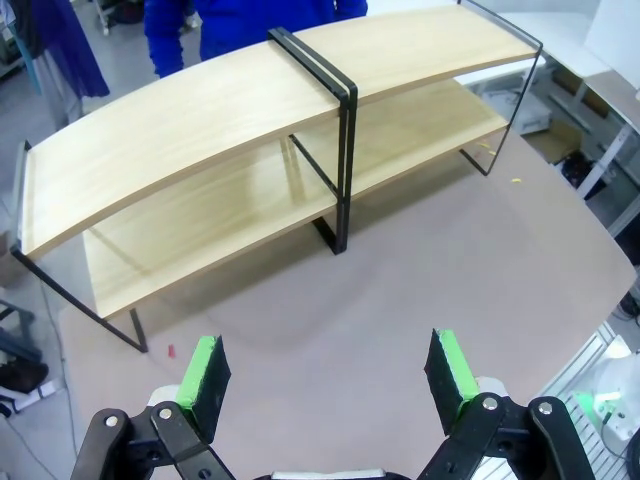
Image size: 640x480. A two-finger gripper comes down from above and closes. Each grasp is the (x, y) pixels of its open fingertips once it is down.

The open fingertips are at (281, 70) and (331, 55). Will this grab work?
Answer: Yes

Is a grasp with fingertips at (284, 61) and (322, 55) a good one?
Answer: Yes

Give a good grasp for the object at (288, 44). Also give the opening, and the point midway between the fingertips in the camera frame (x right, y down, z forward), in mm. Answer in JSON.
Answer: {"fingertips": [[290, 77], [334, 58]], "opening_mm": 70, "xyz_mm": [-9, -226, 424]}

